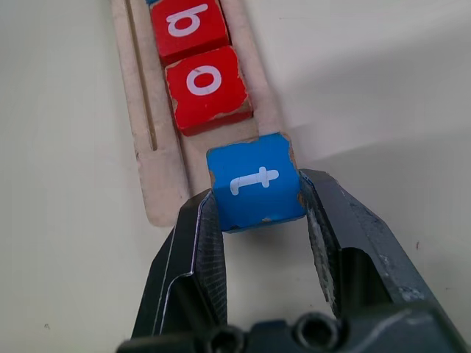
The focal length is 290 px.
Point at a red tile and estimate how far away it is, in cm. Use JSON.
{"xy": [207, 86], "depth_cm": 11.0}
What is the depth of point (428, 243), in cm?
10.0
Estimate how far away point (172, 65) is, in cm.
11.5
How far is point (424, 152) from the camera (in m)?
0.108
